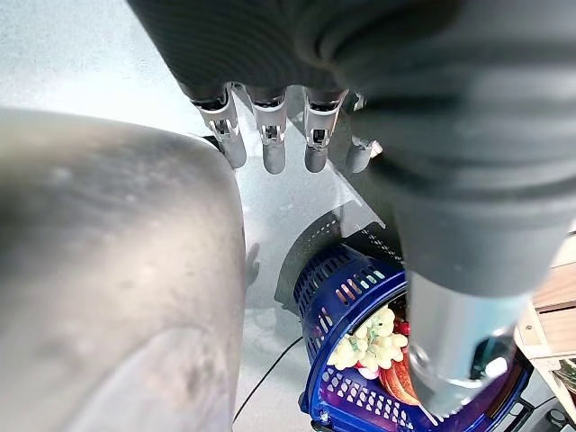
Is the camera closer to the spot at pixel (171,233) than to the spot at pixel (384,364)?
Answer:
yes
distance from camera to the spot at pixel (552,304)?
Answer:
around 431 millimetres
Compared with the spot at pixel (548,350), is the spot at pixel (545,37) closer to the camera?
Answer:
yes
